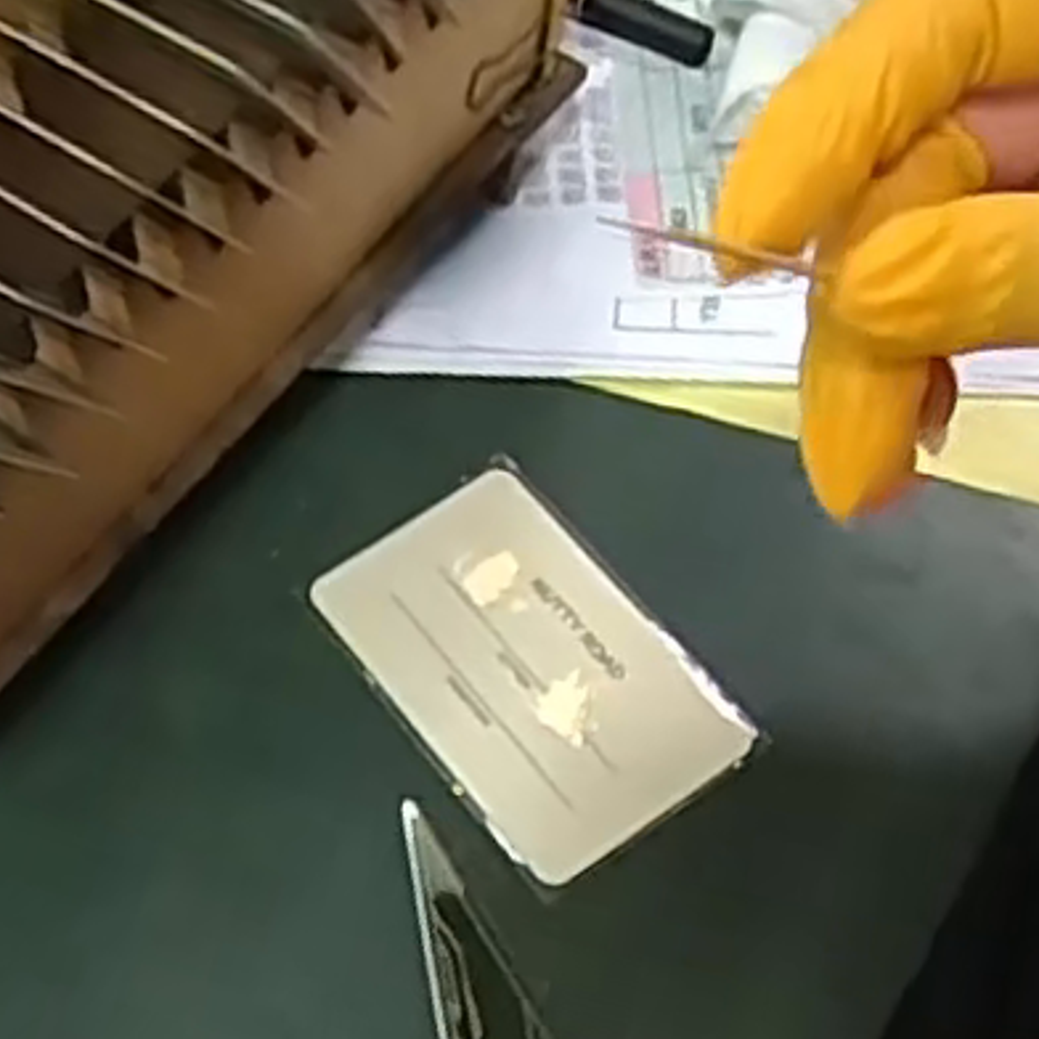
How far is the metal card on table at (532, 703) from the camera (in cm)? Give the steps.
Edge pixels: (414, 516), (656, 826)
Actual size: about 8.2 cm
Size in the image = sqrt((656 - 414)^2 + (826 - 516)^2) = 393 px
Focal length: about 1590 px
Distance from the camera = focal length * actual size / size in the image = 1590 * 8.2 / 393 = 33.2 cm
